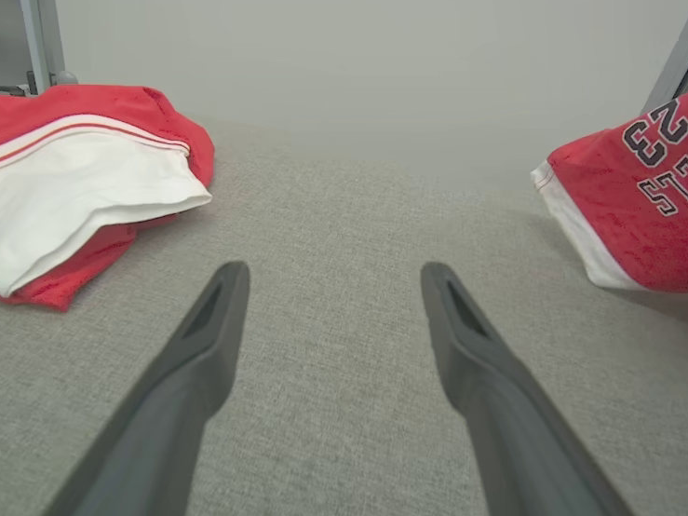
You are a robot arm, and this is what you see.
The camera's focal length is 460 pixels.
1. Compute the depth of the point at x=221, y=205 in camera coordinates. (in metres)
0.323
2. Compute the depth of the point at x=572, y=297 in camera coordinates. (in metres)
0.286
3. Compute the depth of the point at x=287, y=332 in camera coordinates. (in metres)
0.236
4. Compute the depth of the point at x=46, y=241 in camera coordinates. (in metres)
0.228
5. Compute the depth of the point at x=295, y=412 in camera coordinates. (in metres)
0.204
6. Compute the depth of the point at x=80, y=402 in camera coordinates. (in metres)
0.197
